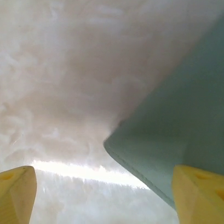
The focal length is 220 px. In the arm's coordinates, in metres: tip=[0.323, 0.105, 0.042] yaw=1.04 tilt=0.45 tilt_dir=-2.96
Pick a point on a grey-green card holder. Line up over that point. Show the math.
Grey-green card holder: at (202, 103)
Going straight down, the gripper lands at: (121, 150)
Gap right in the image ≈ 0.042 m
Gap up in the image ≈ 0.029 m
Image right, in the arm's axes = (cos(yaw), sin(yaw)) = (cos(1.04), sin(1.04)) = (0.506, 0.862)
Image up, in the arm's axes = (-sin(yaw), cos(yaw)) = (-0.862, 0.506)
Move = gap right * image right + gap up * image up = 0.042 * (0.506, 0.862) + 0.029 * (-0.862, 0.506) = (-0.004, 0.051) m
Target = tip + move = (0.323, 0.105) + (-0.004, 0.051) = (0.319, 0.156) m
Length of the move = sqrt((-0.004)^2 + 0.051^2) = 0.051 m
Lined up to begin with (within 0.02 m)? 0.051 >= 0.02, so no
